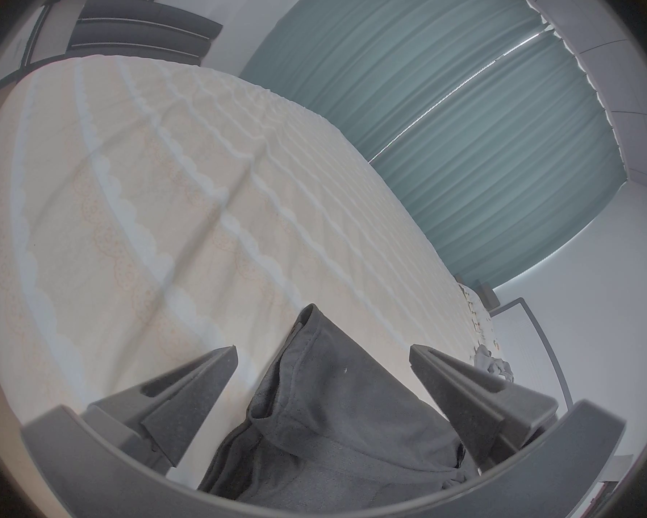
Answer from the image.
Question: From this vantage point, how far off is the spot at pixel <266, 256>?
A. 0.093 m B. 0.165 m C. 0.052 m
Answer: B

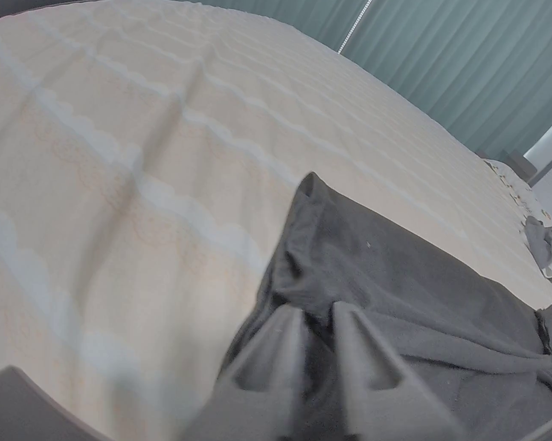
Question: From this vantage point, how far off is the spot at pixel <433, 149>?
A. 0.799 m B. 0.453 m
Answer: B

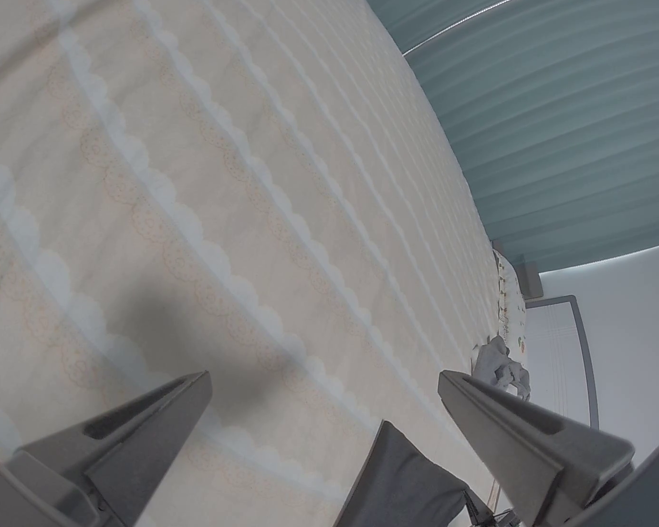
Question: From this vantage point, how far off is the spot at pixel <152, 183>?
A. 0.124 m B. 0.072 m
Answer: A

